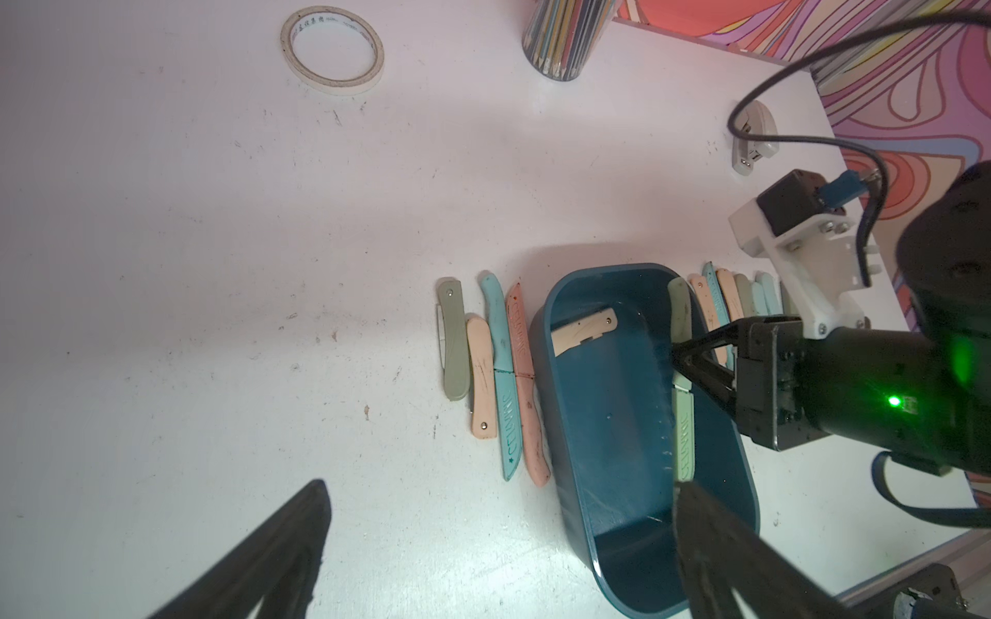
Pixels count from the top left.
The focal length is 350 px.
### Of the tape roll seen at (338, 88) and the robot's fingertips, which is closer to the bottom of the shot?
the robot's fingertips

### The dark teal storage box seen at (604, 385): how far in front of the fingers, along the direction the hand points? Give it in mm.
204 mm

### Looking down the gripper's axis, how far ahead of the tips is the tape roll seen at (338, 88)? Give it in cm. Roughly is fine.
32 cm

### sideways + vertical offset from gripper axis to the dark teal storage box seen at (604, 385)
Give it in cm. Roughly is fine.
right: 11 cm, then down: 13 cm

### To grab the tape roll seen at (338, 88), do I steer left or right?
left

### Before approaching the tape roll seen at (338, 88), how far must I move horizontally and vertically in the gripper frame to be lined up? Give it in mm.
left: 149 mm, then up: 111 mm

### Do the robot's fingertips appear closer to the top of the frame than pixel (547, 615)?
yes

